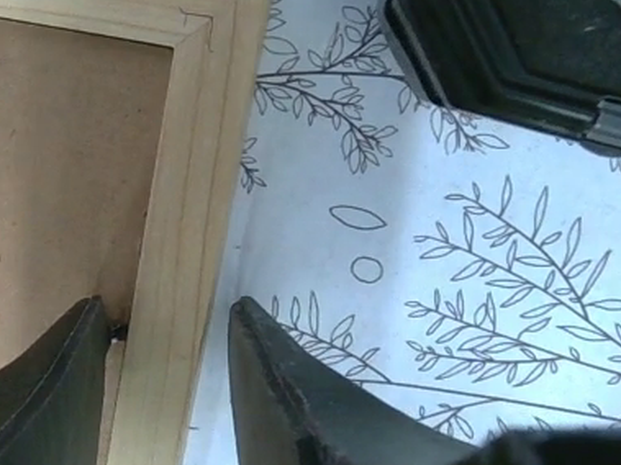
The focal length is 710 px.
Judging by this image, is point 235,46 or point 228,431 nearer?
point 235,46

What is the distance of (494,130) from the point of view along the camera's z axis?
145 mm

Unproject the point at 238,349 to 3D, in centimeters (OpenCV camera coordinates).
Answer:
(-1.2, 1.8, 11.0)

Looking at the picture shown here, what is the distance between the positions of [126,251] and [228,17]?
0.168ft

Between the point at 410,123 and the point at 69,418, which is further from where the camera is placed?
the point at 410,123

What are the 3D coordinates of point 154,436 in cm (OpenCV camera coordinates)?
(-3.4, 4.4, 14.9)

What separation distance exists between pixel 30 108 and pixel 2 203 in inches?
0.83

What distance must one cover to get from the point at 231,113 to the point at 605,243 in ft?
0.255

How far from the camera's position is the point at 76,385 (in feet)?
0.296

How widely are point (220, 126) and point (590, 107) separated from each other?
0.063 m

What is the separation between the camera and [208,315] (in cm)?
14.5

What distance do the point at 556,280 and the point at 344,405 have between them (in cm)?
7.8

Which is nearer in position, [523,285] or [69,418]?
[69,418]

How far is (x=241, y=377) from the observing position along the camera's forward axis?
0.122m

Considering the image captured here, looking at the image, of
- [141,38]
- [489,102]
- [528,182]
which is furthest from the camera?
[528,182]

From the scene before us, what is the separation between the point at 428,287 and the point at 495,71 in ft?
0.222

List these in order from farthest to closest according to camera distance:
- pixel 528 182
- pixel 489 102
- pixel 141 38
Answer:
1. pixel 528 182
2. pixel 141 38
3. pixel 489 102

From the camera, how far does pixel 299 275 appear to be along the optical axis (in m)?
0.152

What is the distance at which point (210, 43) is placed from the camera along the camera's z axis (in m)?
0.127

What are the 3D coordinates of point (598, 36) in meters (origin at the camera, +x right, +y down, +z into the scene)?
(0.034, -0.024, 0.094)

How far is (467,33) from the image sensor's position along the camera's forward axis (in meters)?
0.092

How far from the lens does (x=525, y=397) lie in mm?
159

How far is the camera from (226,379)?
157mm
